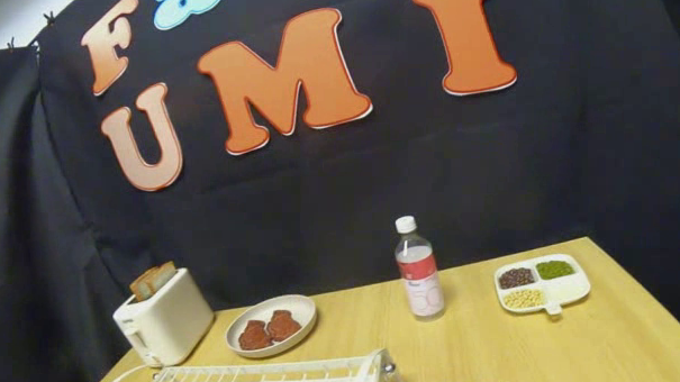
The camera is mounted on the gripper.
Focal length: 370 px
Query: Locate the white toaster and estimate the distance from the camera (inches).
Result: (163, 318), 23.9 inches
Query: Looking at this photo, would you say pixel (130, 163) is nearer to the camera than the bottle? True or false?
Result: False.
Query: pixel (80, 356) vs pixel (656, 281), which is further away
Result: Pixel (80, 356).
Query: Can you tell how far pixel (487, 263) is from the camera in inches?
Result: 26.2 inches.
